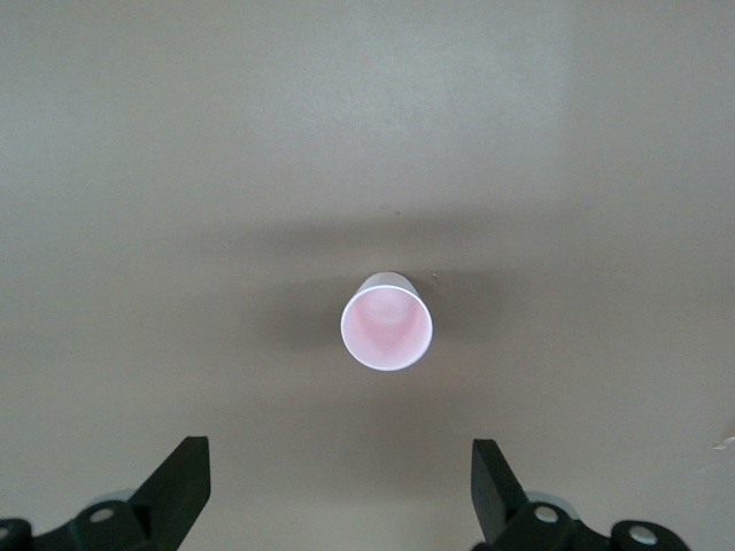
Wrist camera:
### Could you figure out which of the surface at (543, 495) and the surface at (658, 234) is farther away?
surface at (543, 495)

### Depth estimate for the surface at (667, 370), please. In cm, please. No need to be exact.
46

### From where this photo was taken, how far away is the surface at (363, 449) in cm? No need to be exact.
50

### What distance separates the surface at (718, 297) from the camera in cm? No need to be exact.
44

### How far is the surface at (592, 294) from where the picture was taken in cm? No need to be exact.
44

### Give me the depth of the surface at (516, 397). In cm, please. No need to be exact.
48

